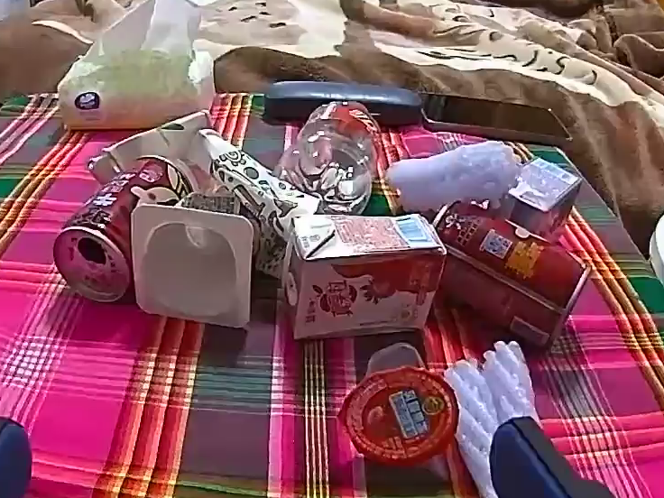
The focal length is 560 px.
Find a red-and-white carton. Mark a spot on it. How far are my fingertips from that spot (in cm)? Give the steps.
Where the fingertips would meet: pixel (263, 406), depth ≈ 13.1 cm
Red-and-white carton: pixel (365, 281), depth ≈ 25.6 cm
Forward = object depth - fingertip depth = 25.6 - 13.1 = 12.5 cm
Right of the fingertips ≈ 4.8 cm
Down from the fingertips ≈ -2.6 cm
Total distance = sqrt(forward^2 + right^2 + down^2) = sqrt(12.5^2 + 4.8^2 + (-2.6)^2) = 13.6 cm
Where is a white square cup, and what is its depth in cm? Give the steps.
Pixel: (191, 272)
Edges: (131, 258), (252, 267)
Apparent span = sqrt((252 - 131)^2 + (267 - 258)^2) = 121 px
True span ≈ 6.2 cm
Depth = focal length * true span / apparent span = 560 * 6.2 / 121 = 28.7 cm
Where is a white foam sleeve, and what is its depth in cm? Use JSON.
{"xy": [479, 438], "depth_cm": 19.9}
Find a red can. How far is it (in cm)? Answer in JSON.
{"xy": [110, 231], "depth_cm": 27.2}
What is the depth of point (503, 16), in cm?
125.4
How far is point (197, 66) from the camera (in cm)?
48.3
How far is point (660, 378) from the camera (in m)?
0.241
